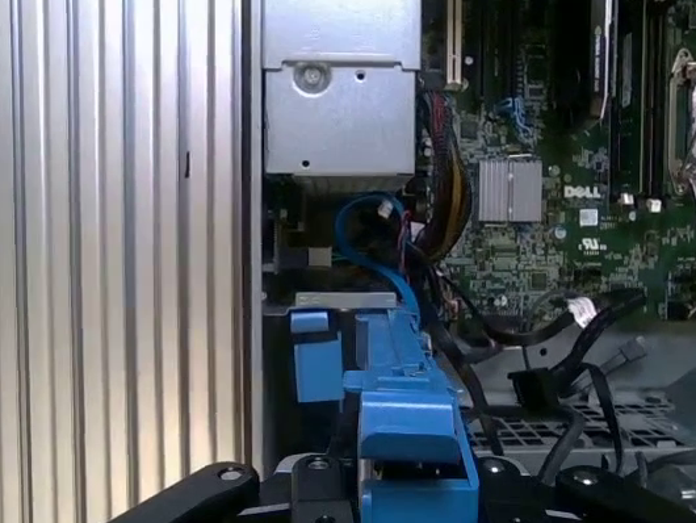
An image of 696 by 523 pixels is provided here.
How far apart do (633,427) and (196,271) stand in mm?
317

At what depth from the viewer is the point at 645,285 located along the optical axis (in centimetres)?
36.8

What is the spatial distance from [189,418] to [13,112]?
10.20 inches

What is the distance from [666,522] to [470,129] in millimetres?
304

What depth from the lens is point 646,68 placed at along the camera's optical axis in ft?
1.14

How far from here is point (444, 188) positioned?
0.29 metres

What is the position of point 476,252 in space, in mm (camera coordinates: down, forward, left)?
(-6, 363, -90)

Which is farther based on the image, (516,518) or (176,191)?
(176,191)

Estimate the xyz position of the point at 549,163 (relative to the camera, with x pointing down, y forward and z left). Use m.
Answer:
(-0.068, 0.362, -0.141)

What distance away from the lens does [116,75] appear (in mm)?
382

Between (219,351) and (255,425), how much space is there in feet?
0.60

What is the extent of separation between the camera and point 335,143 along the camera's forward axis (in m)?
0.22

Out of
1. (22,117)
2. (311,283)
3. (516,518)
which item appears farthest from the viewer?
(22,117)

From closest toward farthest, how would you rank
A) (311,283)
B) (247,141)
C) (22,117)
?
(247,141), (311,283), (22,117)

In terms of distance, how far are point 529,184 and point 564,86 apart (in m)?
0.07

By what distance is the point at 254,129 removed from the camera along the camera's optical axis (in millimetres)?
212

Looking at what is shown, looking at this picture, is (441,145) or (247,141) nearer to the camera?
(247,141)

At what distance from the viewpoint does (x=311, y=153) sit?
0.22 meters

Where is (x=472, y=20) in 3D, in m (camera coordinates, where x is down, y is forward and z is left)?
(-0.164, 0.355, -0.085)

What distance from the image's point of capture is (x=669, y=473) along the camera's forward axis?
24.8 centimetres

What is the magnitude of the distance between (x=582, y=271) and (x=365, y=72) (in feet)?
0.77

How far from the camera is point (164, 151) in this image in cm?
38.4

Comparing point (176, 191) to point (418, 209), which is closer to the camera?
point (418, 209)
